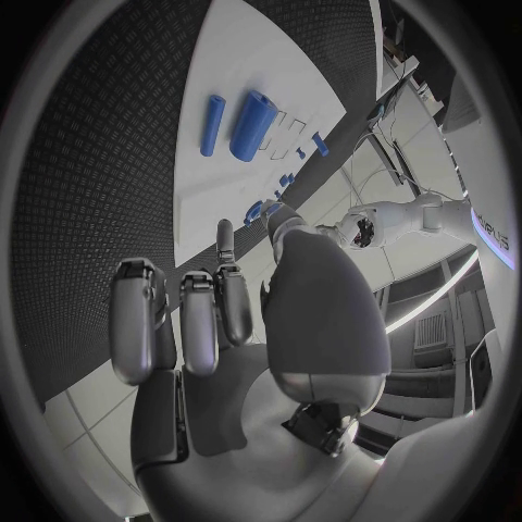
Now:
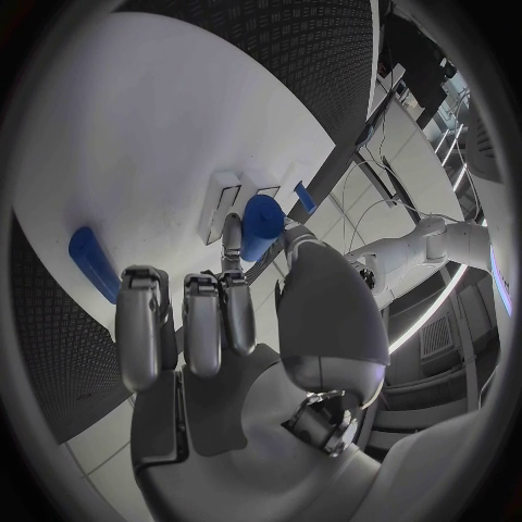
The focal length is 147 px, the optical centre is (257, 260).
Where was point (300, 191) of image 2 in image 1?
[318, 141]
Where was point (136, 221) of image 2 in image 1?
[233, 108]
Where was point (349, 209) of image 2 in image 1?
[359, 184]
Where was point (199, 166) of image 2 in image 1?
[268, 94]
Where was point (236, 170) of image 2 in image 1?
[282, 104]
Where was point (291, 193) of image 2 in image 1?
[310, 140]
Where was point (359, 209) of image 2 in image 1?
[368, 186]
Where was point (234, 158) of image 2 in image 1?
[283, 96]
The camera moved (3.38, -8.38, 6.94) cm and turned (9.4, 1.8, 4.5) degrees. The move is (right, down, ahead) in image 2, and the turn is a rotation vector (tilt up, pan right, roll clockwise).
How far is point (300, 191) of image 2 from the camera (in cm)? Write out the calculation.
In image 1: (318, 141)
Lens distortion: too large to triangulate
Depth by eye ≈ 22.5 cm
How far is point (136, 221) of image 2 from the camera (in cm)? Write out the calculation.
In image 1: (233, 108)
Lens distortion: too large to triangulate
Depth by eye ≈ 6.8 cm
